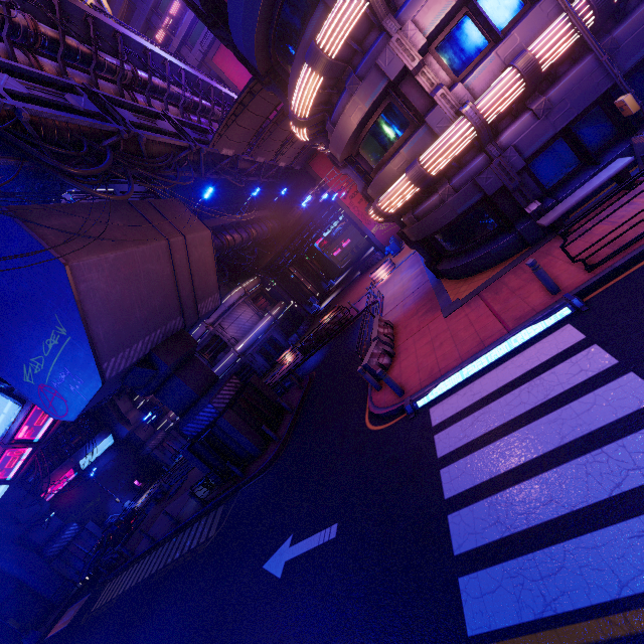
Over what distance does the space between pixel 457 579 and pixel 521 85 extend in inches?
459

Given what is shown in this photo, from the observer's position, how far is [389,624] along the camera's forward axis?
5156 mm

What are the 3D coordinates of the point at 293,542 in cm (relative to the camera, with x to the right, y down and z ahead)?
(-78, 602, 877)

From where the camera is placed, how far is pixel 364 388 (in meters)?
12.9

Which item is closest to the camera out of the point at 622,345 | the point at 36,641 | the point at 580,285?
the point at 622,345

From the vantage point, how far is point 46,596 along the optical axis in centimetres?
2605

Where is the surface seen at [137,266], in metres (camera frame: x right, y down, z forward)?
(-8.34, -2.52, 14.55)

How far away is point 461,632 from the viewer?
436 cm

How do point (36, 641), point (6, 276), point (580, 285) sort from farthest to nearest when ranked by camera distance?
point (36, 641), point (6, 276), point (580, 285)

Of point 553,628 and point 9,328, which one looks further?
point 9,328

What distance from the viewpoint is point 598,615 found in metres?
3.53

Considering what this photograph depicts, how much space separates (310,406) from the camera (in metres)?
16.5

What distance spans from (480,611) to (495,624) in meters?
0.25

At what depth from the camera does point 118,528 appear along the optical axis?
24672 mm

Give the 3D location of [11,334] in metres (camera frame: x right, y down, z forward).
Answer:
(-12.51, 0.51, 12.98)

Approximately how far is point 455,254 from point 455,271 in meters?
0.72

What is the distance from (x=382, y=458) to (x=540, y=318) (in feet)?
17.2

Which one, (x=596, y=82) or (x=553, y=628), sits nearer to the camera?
(x=553, y=628)

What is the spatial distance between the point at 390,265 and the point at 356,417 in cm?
1709

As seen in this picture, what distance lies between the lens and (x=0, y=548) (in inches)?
1035

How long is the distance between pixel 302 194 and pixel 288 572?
3518 cm

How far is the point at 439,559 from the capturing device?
5.34 meters

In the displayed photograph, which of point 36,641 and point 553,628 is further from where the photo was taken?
point 36,641
